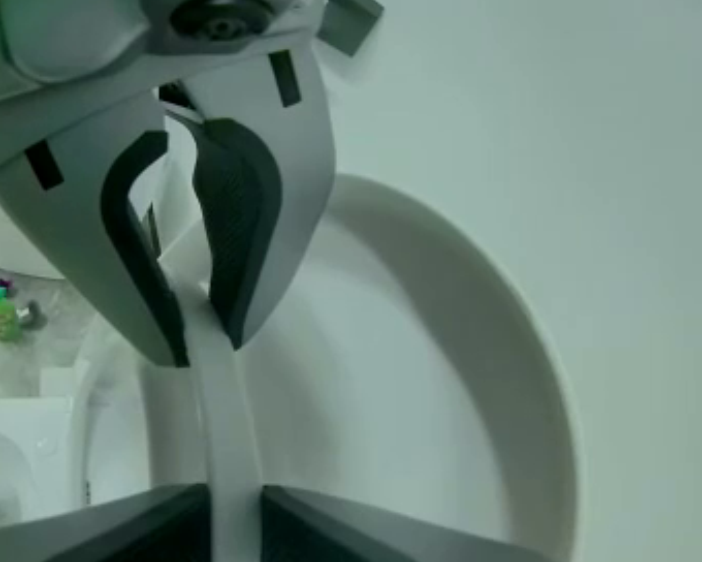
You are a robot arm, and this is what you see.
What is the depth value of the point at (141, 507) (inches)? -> 2.4 in
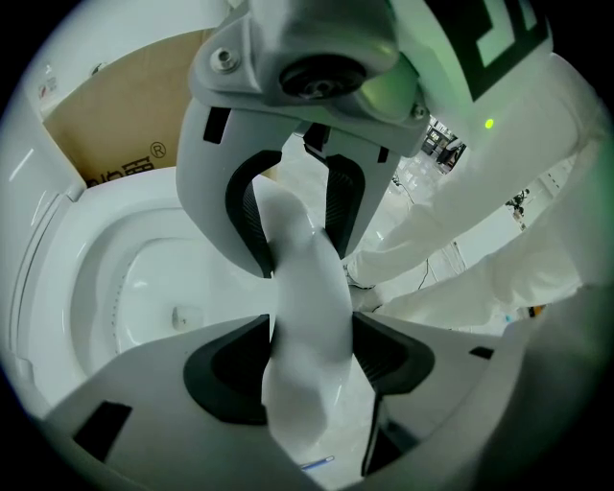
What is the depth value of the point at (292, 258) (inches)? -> 3.5 in
